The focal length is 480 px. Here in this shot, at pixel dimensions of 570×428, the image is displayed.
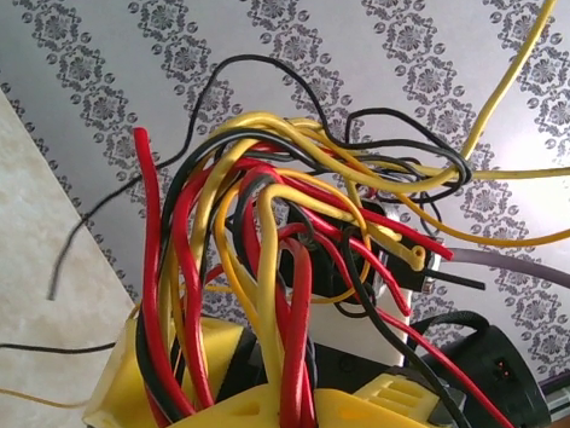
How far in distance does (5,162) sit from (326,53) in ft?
1.323

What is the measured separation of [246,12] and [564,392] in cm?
68.6

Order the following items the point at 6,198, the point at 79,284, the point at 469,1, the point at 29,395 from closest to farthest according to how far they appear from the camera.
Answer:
the point at 29,395 → the point at 6,198 → the point at 79,284 → the point at 469,1

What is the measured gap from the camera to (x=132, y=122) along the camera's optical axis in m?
0.662

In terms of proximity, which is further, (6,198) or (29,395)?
(6,198)

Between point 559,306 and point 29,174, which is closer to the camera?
point 29,174

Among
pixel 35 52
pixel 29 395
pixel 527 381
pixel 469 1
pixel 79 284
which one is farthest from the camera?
pixel 35 52

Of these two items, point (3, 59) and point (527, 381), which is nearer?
point (527, 381)

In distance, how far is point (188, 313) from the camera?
10.0 centimetres

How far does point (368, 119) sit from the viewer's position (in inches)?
25.10

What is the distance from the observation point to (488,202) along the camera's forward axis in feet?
2.109

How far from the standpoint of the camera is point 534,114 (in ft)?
2.036

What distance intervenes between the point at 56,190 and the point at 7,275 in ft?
0.559

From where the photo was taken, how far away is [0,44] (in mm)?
656

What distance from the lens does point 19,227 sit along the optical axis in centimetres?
49.0

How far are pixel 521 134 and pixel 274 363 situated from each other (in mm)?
644

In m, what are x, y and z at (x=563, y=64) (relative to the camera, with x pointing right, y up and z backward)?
(0.358, 0.192, -0.608)

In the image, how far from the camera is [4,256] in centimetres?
44.7

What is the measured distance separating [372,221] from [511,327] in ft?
1.949

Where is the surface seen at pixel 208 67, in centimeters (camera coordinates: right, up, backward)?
(-10.1, 19.4, -64.3)

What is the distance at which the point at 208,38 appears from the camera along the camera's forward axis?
2.092 ft

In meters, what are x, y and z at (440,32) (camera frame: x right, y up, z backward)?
(0.199, 0.232, -0.614)

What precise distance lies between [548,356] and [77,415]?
2.075 ft
